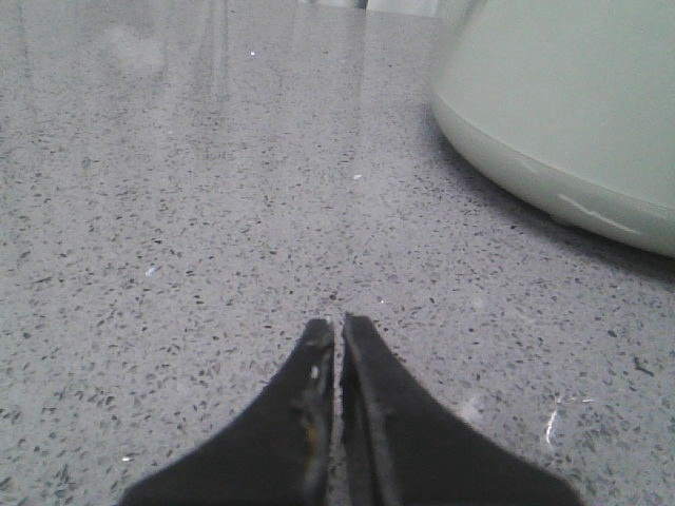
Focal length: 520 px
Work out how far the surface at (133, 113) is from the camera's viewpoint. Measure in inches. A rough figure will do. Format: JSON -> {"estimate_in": 12}
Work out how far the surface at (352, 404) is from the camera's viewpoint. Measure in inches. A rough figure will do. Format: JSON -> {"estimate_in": 4}
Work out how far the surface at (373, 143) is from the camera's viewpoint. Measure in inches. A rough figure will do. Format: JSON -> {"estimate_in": 12}
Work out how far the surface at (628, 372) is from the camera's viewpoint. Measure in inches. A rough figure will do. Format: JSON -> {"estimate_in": 7}
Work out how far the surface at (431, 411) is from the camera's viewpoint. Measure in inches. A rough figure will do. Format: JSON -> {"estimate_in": 3}
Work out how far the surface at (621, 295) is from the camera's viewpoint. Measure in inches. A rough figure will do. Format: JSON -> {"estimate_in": 9}
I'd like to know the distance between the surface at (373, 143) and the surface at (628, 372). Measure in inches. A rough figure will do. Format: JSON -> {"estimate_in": 7}
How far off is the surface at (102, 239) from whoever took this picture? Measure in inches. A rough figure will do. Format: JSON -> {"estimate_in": 8}
